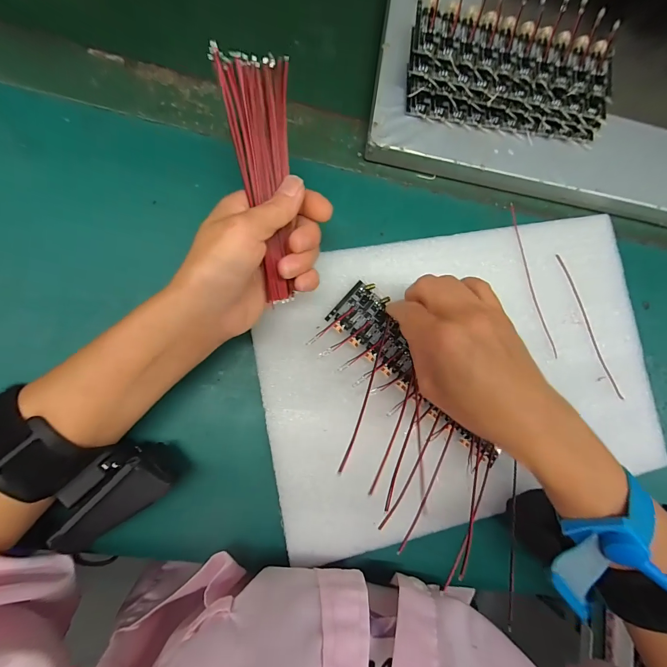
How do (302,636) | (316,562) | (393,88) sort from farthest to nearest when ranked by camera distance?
(393,88) → (316,562) → (302,636)

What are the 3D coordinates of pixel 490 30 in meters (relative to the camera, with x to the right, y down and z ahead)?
(0.120, -0.233, 0.258)

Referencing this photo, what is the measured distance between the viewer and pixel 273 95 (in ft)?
0.64

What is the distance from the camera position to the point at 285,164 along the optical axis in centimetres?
20.4

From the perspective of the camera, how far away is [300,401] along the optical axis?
0.24m

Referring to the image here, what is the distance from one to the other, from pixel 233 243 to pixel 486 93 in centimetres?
23.3

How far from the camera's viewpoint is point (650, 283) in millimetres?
308

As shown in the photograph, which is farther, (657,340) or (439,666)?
(657,340)

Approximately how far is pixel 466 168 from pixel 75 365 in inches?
11.79

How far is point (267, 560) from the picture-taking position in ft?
0.78

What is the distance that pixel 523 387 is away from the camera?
181 mm

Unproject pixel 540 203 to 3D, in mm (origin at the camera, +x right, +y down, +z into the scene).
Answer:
(185, -116, 299)

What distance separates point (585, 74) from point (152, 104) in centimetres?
34.2

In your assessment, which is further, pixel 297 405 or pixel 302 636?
pixel 297 405

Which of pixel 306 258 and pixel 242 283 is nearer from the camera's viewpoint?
pixel 242 283

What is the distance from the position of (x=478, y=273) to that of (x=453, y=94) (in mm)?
140

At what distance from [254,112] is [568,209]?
283 millimetres

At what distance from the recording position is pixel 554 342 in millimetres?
273

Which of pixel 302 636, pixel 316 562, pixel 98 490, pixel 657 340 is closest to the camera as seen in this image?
pixel 302 636

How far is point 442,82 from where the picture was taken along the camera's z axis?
0.827 ft

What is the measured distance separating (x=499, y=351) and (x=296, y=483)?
0.517 feet

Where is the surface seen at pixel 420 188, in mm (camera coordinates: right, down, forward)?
(73, -121, 280)

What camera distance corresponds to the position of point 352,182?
0.897ft
